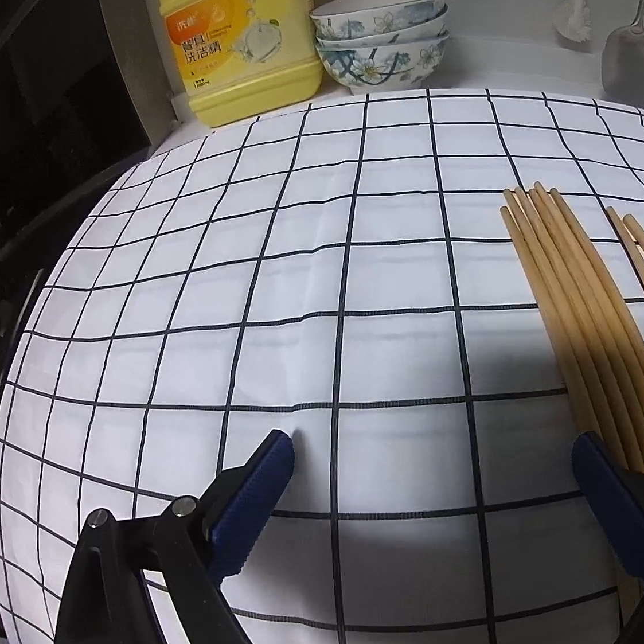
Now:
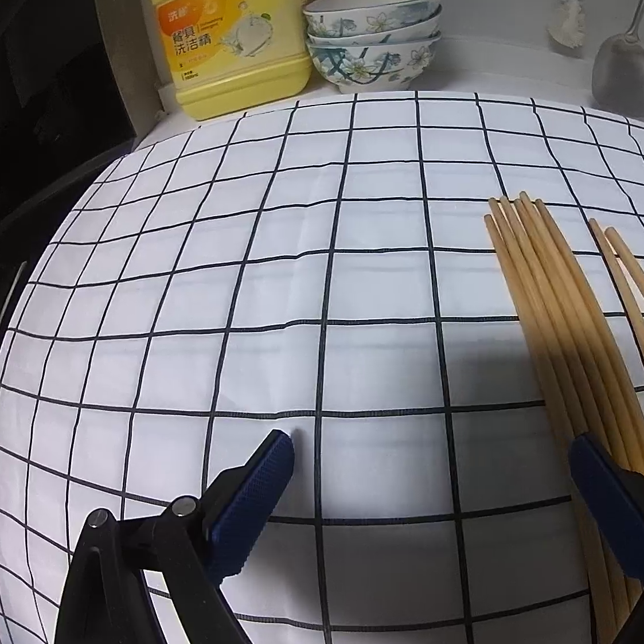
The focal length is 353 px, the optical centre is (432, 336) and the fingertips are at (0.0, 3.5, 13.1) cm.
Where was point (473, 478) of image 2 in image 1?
[496, 468]
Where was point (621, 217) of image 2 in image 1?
[638, 205]
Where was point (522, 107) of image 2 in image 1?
[533, 101]
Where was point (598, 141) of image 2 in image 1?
[612, 132]
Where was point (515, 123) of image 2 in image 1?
[527, 116]
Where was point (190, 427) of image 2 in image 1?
[204, 422]
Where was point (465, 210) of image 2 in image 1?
[480, 202]
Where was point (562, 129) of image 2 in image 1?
[575, 121]
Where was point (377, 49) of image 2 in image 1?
[386, 49]
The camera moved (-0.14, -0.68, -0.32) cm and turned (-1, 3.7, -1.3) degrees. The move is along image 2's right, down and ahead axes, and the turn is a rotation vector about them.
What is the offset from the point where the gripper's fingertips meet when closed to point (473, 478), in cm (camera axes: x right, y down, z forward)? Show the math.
Match in image 1: (496, 468)
Lens distortion: too large to triangulate
Depth ≈ 11.5 cm
Right of the camera ≈ 1.4 cm
Down from the camera ≈ 4.9 cm
From the fingertips = (right, down, depth) − fingertips = (1.4, 4.9, 11.5) − (0.0, 3.5, 13.1) = (1.4, 1.4, -1.6) cm
Would closing now pinch that exact spot? yes
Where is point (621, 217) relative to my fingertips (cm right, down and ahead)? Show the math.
Match in image 1: (638, 205)
Lens distortion: too large to triangulate
Depth ≈ 19.2 cm
Right of the camera ≈ 12.0 cm
Down from the camera ≈ -7.5 cm
From the fingertips = (right, down, depth) − fingertips = (12.0, -7.5, 19.2) − (0.0, 3.5, 13.1) = (12.0, -11.0, 6.1) cm
Would closing now pinch that exact spot? no
